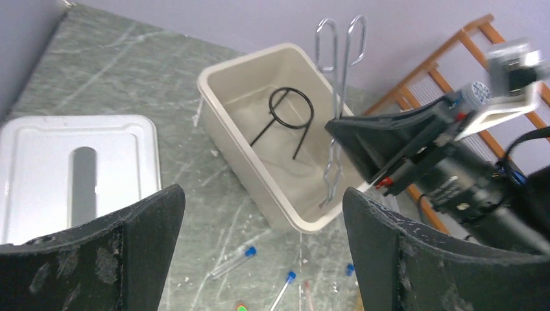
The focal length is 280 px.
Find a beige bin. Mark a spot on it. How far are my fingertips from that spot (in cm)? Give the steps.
Where the fingertips would meet: at (262, 190), depth ≈ 14.9 cm
Beige bin: at (283, 177), depth ≈ 55.6 cm
Ahead = object depth - fingertip depth = 55.6 - 14.9 = 40.7 cm
Right of the fingertips ≈ 2.5 cm
Down from the fingertips ≈ 2.3 cm
Distance = sqrt(ahead^2 + right^2 + down^2) = sqrt(40.7^2 + 2.5^2 + 2.3^2) = 40.8 cm
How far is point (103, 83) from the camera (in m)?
0.51
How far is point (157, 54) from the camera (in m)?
0.57
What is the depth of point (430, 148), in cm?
23.1
